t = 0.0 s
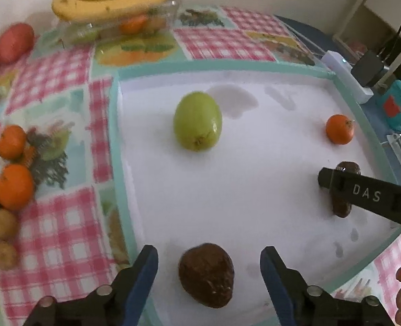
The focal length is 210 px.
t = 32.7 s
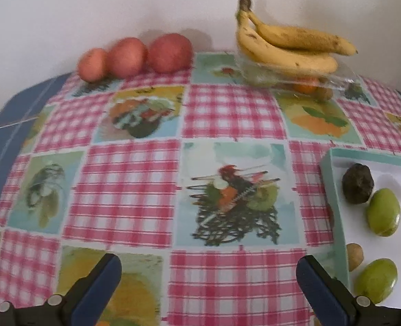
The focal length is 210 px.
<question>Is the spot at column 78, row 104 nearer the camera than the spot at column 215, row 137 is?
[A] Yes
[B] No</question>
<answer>B</answer>
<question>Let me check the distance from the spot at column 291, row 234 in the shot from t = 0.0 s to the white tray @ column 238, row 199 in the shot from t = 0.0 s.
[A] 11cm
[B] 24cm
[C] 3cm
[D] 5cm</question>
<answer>D</answer>
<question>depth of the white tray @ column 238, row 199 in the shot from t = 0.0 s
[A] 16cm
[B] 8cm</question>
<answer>A</answer>
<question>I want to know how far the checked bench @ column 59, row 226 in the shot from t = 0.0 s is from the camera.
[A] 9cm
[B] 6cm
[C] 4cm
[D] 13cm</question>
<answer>D</answer>
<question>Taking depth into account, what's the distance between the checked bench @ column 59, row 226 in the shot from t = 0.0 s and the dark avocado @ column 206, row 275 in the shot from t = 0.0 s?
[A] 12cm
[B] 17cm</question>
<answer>A</answer>
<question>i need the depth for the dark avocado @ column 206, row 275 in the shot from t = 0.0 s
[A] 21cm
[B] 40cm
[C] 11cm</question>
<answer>C</answer>
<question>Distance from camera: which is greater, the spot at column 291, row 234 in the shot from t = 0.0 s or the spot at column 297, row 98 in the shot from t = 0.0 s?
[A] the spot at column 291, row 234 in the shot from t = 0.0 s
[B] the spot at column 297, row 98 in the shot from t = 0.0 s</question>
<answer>B</answer>
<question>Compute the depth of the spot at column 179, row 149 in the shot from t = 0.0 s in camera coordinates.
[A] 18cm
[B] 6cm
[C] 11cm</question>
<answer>A</answer>
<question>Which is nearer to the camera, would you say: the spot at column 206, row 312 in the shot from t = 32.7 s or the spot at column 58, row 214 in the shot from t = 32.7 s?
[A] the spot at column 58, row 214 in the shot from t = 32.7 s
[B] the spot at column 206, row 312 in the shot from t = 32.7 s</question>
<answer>B</answer>
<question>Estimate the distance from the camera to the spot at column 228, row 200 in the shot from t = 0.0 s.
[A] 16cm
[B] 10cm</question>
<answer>A</answer>
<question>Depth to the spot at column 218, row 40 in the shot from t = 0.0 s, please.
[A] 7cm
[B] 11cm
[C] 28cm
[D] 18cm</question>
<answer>C</answer>
